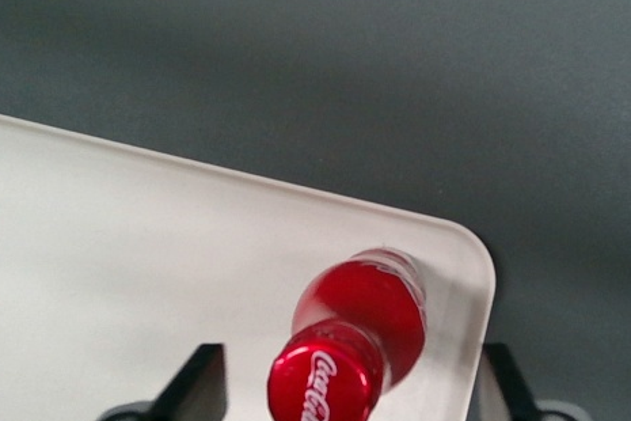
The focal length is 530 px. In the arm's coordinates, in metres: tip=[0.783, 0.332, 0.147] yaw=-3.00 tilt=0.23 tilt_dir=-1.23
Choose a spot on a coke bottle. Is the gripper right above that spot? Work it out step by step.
Coke bottle: pixel (353, 344)
Spot straight below the gripper: (346, 360)
Gap right in the image: about 0.006 m
Gap up in the image: about 0.010 m
Image right, in the arm's axes = (cos(yaw), sin(yaw)) = (cos(-3.00), sin(-3.00)) = (-0.990, -0.141)
Image up, in the arm's axes = (-sin(yaw), cos(yaw)) = (0.141, -0.990)
Move = gap right * image right + gap up * image up = 0.006 * (-0.990, -0.141) + 0.010 * (0.141, -0.990) = (-0.005, -0.011) m
Target = tip + move = (0.783, 0.332) + (-0.005, -0.011) = (0.778, 0.321) m
Distance to move = sqrt((-0.005)^2 + (-0.011)^2) = 0.012 m
Lined up (within 0.02 m)? 0.012 < 0.02, so yes
